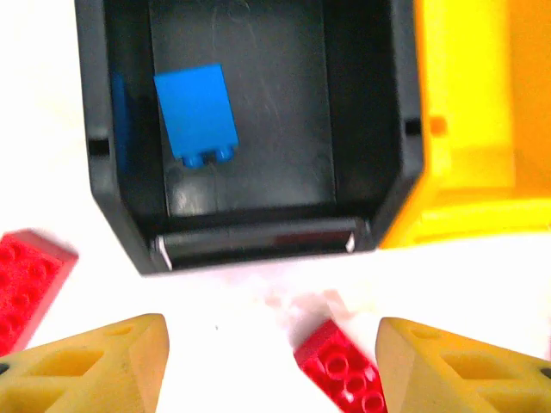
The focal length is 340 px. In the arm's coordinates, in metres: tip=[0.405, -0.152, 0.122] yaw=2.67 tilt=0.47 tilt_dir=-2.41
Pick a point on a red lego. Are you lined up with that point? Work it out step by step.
Red lego: pixel (330, 359)
Where the gripper would land: (239, 264)
Error right in the picture: about 0.048 m
Error up in the picture: about -0.051 m
Picture right, in the arm's axes = (cos(yaw), sin(yaw)) = (cos(2.67), sin(2.67)) = (-0.891, 0.454)
Picture up, in the arm's axes = (-sin(yaw), cos(yaw)) = (-0.454, -0.891)
Move = error right * picture right + error up * picture up = 0.048 * (-0.891, 0.454) + (-0.051) * (-0.454, -0.891) = (-0.020, 0.067) m
New position = tip + move = (0.405, -0.152) + (-0.020, 0.067) = (0.385, -0.085) m
Distance to move = sqrt((-0.020)^2 + 0.067^2) = 0.070 m
Lined up (within 0.02 m)? 0.070 >= 0.02, so no
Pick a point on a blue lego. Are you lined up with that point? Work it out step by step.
Blue lego: pixel (194, 99)
Where the gripper would land: (239, 264)
Error right in the picture: about -0.025 m
Error up in the picture: about 0.084 m
Picture right, in the arm's axes = (cos(yaw), sin(yaw)) = (cos(2.67), sin(2.67)) = (-0.891, 0.454)
Picture up, in the arm's axes = (-sin(yaw), cos(yaw)) = (-0.454, -0.891)
Move = error right * picture right + error up * picture up = -0.025 * (-0.891, 0.454) + 0.084 * (-0.454, -0.891) = (-0.016, -0.086) m
New position = tip + move = (0.405, -0.152) + (-0.016, -0.086) = (0.389, -0.238) m
Distance to move = sqrt((-0.016)^2 + (-0.086)^2) = 0.087 m
Lined up (within 0.02 m)? 0.087 >= 0.02, so no
